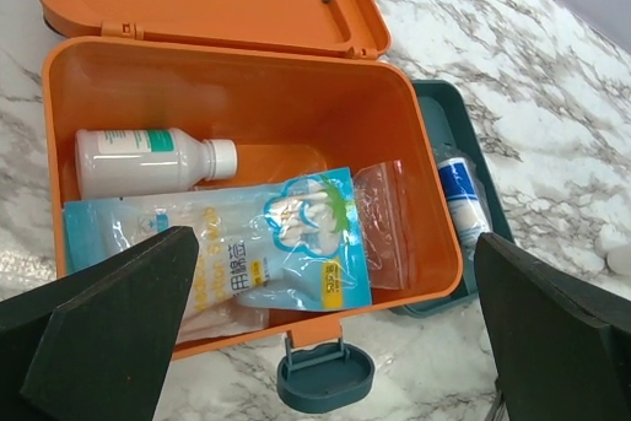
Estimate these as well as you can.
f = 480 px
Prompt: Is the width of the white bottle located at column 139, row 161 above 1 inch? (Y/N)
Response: Y

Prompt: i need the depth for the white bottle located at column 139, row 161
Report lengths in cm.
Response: approx. 29.9 centimeters

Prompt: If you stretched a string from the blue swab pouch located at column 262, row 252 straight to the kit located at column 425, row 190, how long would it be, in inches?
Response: approx. 4.5 inches

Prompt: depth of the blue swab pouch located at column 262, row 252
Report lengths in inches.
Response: approx. 11.9 inches

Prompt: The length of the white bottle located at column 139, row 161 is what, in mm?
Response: approx. 100 millimeters

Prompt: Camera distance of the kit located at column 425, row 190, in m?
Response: approx. 0.320 meters

